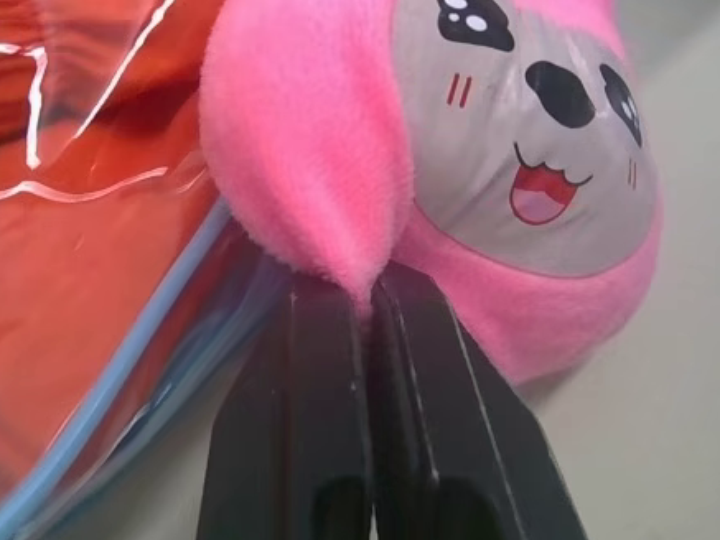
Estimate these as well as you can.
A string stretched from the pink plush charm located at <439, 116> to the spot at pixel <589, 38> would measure 39 millimetres.
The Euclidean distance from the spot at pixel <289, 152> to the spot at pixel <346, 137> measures 9 millimetres.
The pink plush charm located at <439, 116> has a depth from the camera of 101 millimetres.
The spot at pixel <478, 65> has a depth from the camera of 101 millimetres.
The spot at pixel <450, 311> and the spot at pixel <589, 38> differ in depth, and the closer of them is the spot at pixel <450, 311>.
